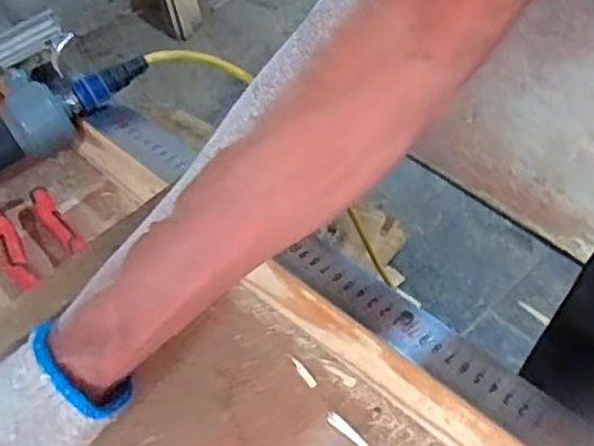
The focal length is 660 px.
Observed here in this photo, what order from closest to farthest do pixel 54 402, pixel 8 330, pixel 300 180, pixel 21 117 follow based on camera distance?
pixel 54 402 < pixel 300 180 < pixel 8 330 < pixel 21 117

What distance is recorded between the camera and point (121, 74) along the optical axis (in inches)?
21.79

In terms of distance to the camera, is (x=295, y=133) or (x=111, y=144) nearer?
(x=295, y=133)

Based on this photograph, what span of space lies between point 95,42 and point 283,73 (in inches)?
75.19

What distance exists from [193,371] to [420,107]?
0.778 feet

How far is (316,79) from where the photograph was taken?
0.322 m

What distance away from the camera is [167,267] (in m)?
0.322

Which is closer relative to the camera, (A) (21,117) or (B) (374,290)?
(B) (374,290)

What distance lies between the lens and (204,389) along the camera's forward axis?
0.442 m

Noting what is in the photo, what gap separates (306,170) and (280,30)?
2080 mm

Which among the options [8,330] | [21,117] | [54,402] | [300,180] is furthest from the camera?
[21,117]

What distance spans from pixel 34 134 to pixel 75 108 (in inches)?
1.56

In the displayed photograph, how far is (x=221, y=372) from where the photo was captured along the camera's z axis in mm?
450

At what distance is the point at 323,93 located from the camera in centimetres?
32.2

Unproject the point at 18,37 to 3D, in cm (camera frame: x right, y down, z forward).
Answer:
(-23.9, -15.9, 56.8)

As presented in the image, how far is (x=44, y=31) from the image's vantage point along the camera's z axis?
1.865ft

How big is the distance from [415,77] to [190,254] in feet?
0.468

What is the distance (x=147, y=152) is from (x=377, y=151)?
0.239m

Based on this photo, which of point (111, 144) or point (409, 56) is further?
point (111, 144)

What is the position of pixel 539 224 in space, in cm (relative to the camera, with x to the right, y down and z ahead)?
(16.0, 0.1, 42.9)

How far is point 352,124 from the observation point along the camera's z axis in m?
0.330

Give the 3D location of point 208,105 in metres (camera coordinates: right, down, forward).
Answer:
(-0.277, -0.368, 2.071)

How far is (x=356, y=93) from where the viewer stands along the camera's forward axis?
1.059 ft
